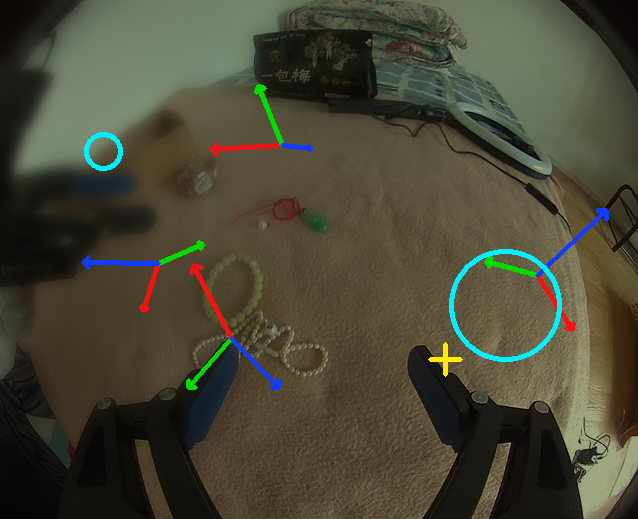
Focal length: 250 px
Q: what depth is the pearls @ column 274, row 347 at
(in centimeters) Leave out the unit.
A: 17.2
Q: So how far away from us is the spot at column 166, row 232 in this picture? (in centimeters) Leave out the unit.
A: 22.8
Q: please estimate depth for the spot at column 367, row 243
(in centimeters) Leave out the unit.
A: 21.4
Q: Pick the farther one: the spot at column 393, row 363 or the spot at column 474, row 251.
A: spot at column 474, row 251
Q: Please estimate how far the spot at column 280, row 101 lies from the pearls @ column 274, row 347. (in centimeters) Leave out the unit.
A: 45.1
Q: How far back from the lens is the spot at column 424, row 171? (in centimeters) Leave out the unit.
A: 27.0
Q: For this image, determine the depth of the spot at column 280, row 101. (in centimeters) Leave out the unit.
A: 38.5
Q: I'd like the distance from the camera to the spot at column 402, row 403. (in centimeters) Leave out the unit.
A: 15.1
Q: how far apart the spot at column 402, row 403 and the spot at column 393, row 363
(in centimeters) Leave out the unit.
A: 3.0
